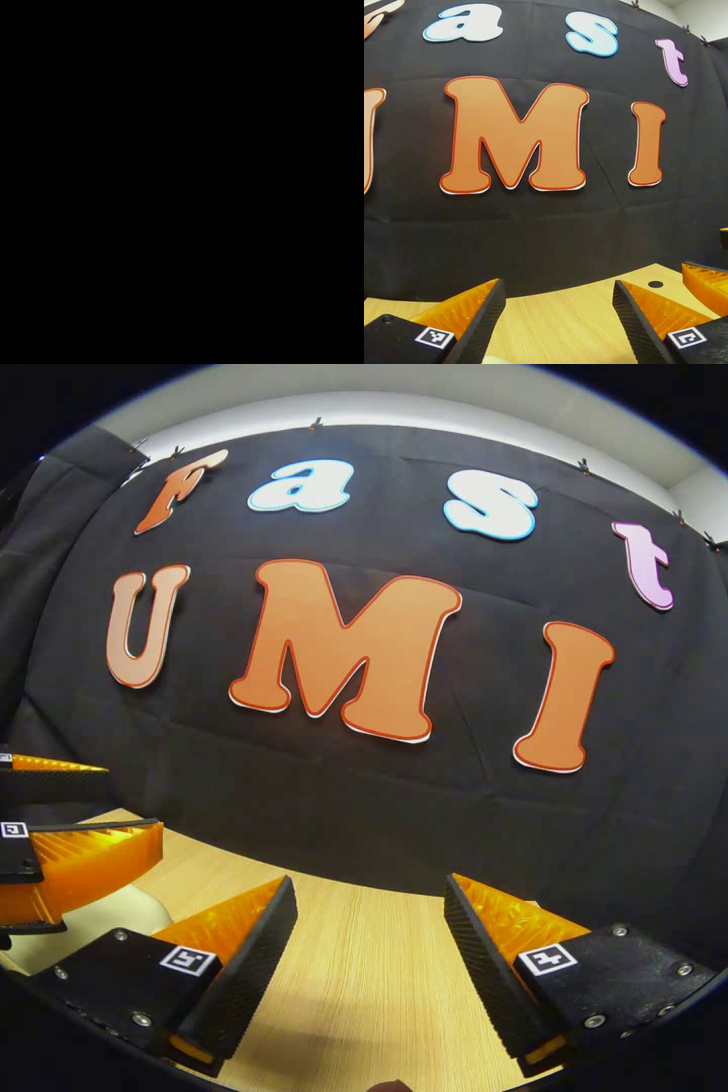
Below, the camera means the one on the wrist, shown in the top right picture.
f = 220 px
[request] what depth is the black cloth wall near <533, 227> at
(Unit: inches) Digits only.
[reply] 22.0
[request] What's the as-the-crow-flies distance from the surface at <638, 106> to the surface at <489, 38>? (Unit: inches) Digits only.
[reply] 19.9
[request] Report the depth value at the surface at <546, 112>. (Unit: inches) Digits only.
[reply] 20.5
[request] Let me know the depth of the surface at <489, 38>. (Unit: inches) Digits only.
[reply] 18.0
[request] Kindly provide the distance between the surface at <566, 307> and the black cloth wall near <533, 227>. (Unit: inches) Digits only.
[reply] 11.5
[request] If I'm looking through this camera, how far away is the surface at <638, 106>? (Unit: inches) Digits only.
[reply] 23.8
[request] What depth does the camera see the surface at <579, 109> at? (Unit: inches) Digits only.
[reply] 21.5
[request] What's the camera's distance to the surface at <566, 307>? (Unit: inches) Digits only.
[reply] 21.0
